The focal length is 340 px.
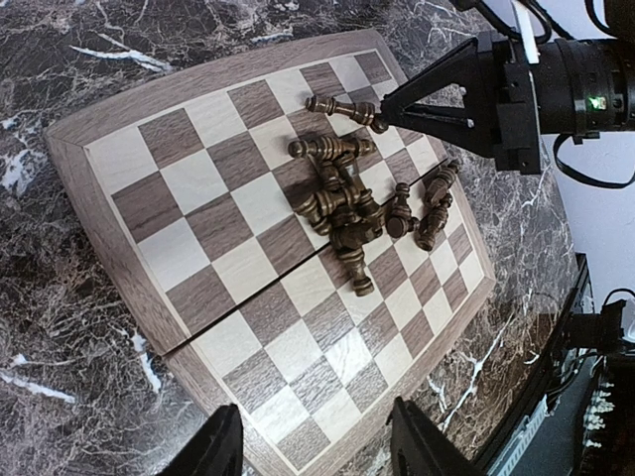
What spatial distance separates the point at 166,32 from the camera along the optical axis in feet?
0.670

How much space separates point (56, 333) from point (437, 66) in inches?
10.74

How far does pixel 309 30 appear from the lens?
269 mm

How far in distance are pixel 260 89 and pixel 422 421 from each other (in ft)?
0.684

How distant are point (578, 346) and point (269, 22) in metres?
0.654

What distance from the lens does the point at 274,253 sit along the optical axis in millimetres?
203

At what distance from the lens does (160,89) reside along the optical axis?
178 millimetres

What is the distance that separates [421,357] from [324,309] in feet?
0.339

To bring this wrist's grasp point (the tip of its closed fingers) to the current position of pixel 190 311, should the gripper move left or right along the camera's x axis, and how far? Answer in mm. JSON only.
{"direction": "left", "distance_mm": 66}

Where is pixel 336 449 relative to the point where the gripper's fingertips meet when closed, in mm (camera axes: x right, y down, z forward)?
(17, 94, 116)

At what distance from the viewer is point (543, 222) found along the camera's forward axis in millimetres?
461

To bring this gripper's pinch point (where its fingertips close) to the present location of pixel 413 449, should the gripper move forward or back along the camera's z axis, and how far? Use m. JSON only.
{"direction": "back", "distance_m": 0.026}

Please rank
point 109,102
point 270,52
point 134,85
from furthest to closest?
point 270,52 > point 134,85 > point 109,102

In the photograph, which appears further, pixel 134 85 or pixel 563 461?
pixel 563 461

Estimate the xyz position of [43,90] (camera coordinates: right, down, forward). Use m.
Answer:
(-0.173, -0.097, 0.160)

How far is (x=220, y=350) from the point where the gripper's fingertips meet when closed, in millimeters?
101

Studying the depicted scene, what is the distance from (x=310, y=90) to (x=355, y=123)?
43 mm

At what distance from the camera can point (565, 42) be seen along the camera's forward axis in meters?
0.130

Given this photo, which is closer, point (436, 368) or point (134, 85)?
point (134, 85)

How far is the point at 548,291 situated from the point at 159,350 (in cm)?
54.4

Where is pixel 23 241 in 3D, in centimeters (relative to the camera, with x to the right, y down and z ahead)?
(-16.7, 0.1, 15.1)

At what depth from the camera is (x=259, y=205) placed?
201mm

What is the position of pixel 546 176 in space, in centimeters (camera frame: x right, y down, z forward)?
(41.9, -11.3, 49.3)

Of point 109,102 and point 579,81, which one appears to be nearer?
point 579,81

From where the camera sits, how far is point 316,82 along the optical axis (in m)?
0.233

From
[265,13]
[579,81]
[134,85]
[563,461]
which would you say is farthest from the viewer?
[563,461]

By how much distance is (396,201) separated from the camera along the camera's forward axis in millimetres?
248
